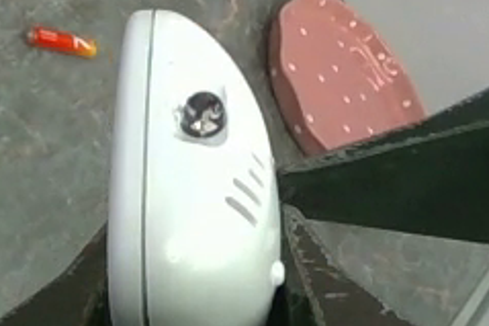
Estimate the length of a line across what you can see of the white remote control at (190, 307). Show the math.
True size ≈ 1.9 cm
Edge pixels: (109, 307), (273, 307)
Apparent size = 273 − 109 = 164 px
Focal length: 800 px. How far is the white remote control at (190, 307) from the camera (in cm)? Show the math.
Distance from the camera = focal length × true size / apparent size = 800 × 1.9 / 164 = 9.3 cm
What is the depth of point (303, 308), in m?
0.100
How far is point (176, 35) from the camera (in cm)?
10.2
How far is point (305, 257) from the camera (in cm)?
11.8
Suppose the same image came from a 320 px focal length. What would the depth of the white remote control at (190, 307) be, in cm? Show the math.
Distance from the camera = focal length × true size / apparent size = 320 × 1.9 / 164 = 3.7 cm
